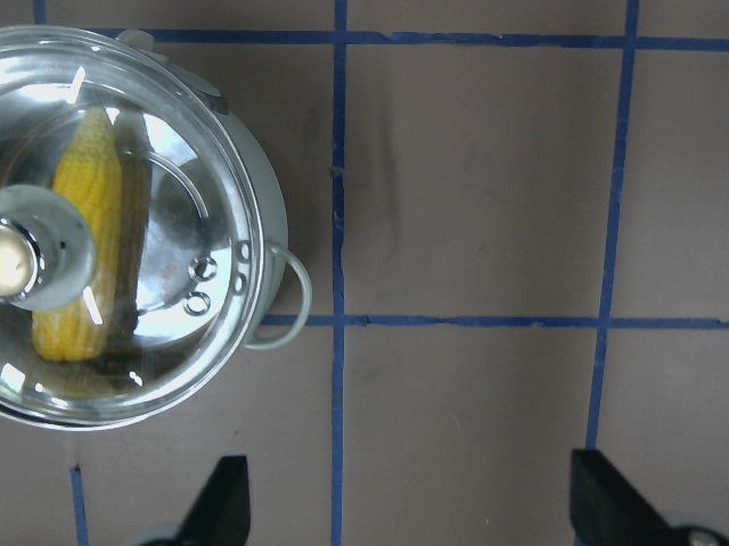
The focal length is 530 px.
Of the pair the lid at x=172, y=228 and the surface at x=460, y=445, the one farther out is the surface at x=460, y=445.
The surface at x=334, y=266 lies at a distance from the lid at x=172, y=228 of about 138 mm.
Relative to the camera, the surface at x=578, y=36 sits at a depth of 426 mm.
Between the surface at x=237, y=257 and the surface at x=321, y=44, the one that comes first in depth is the surface at x=237, y=257.
The depth at the surface at x=575, y=224 is 457 mm.
The direct distance between the surface at x=237, y=257 and the surface at x=578, y=36 works out to 324 mm.
